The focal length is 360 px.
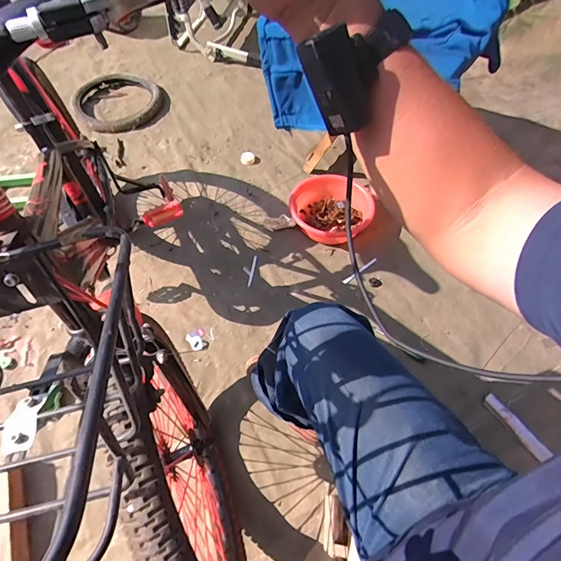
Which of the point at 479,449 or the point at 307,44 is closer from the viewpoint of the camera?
the point at 307,44

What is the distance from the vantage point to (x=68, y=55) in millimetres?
1796

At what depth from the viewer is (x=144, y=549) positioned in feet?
1.21

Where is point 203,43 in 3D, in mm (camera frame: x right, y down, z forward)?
(-365, -1124, 1723)

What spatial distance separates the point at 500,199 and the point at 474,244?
0.123 ft

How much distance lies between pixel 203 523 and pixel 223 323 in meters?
0.50

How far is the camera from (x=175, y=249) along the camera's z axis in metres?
1.15

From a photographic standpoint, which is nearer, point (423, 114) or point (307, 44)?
point (307, 44)

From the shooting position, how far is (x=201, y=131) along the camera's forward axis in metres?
1.51

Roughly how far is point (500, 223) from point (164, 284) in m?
0.98

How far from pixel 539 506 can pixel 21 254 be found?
394 millimetres

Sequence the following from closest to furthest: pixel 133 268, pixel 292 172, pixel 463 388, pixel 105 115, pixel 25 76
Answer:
1. pixel 25 76
2. pixel 463 388
3. pixel 133 268
4. pixel 292 172
5. pixel 105 115

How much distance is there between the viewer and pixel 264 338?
1033 mm

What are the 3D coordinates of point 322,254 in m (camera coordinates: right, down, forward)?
(0.132, -0.081, 1.147)

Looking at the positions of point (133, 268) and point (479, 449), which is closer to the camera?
point (479, 449)

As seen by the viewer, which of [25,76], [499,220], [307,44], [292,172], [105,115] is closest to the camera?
[307,44]

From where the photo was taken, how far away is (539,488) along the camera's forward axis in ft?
0.72

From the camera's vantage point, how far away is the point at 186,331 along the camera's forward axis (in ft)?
3.29

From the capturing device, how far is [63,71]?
1.71 m

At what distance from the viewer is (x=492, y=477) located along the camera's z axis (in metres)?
0.41

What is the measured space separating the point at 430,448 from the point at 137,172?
1316 mm

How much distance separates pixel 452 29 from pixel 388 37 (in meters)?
0.72

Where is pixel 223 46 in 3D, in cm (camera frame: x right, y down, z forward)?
(-26.6, -110.1, 171.1)
